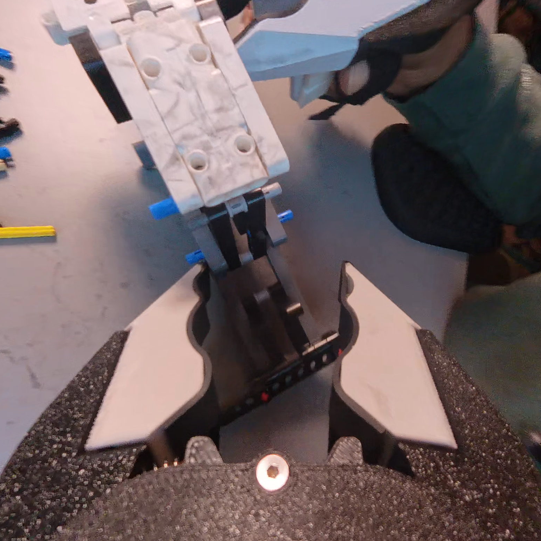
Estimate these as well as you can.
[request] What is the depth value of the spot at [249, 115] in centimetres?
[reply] 9.9cm.
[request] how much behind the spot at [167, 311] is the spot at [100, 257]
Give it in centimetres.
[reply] 5.3cm.
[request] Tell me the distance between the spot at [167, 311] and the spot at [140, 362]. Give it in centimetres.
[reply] 2.4cm.
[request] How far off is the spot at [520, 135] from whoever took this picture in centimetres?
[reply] 24.9cm.
